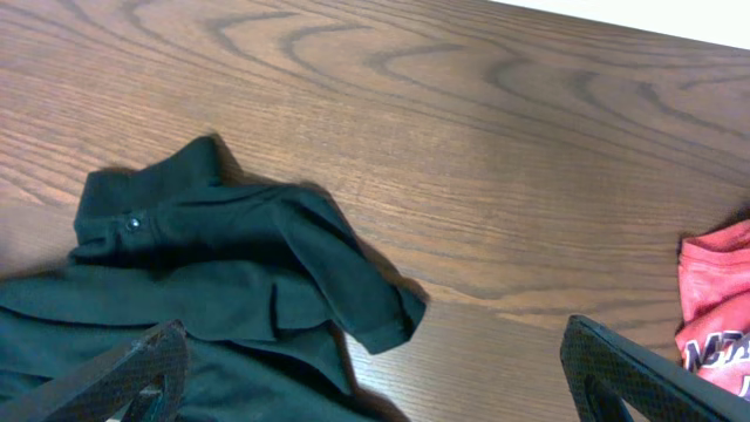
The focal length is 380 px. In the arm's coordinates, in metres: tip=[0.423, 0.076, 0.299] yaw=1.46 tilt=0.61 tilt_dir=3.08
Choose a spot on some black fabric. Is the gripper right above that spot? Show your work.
Black fabric: at (232, 259)
Spot straight below the gripper: (382, 298)
Offset right in the picture ≈ -0.154 m
Offset up in the picture ≈ 0.036 m
Picture right, in the arm's axes = (cos(yaw), sin(yaw)) = (cos(1.46), sin(1.46)) = (0.111, 0.994)
Picture up, in the arm's axes = (-sin(yaw), cos(yaw)) = (-0.994, 0.111)
Move = offset right × picture right + offset up × picture up = -0.154 × (0.111, 0.994) + 0.036 × (-0.994, 0.111) = (-0.053, -0.149) m
Goal = tip + move = (0.423, 0.076) + (-0.053, -0.149) = (0.370, -0.073) m
Length of the move = √((-0.053)² + (-0.149)²) = 0.158 m
Lined up (within 0.02 m)? 0.158 ≥ 0.02, so no
